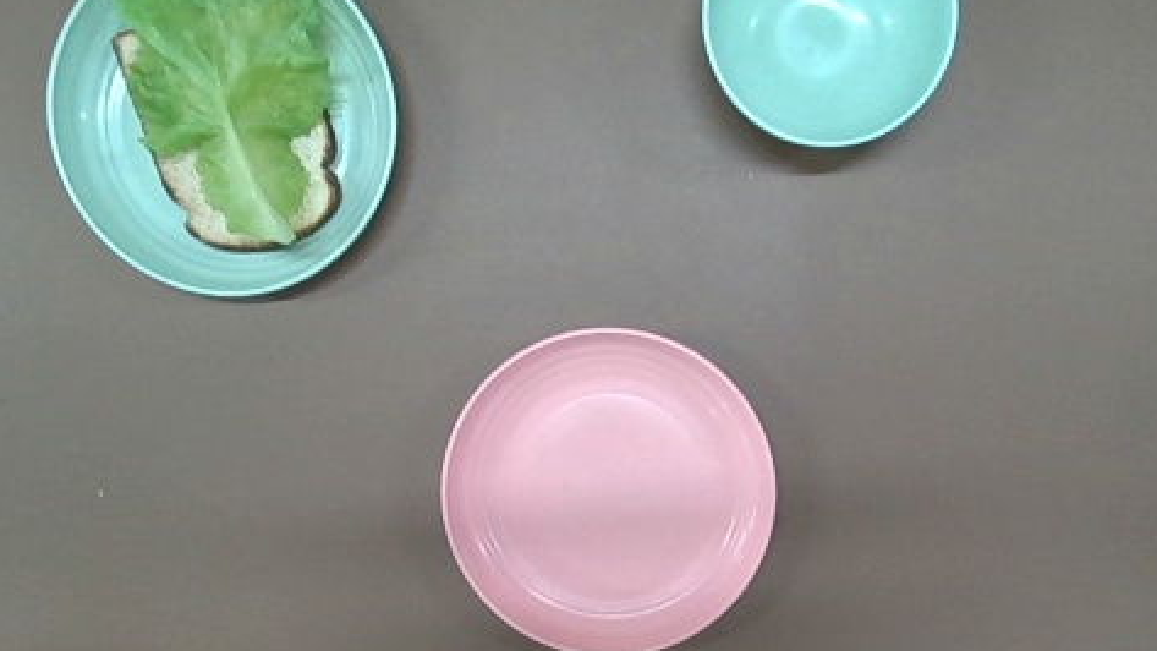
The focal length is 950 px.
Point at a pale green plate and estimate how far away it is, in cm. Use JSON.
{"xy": [72, 145], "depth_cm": 54.4}
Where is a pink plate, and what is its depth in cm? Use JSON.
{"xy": [610, 488], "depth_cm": 58.3}
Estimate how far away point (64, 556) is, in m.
0.597
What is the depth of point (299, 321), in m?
0.575
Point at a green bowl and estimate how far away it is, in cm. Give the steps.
Pixel: (830, 15)
Edges: (700, 14), (960, 14)
Apparent size = 960 - 700 = 260 px
Physical size ≈ 13.7 cm
Distance = focal length · physical size / apparent size = 950 · 13.7 / 260 = 50.1 cm
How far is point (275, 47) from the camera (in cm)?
52.7
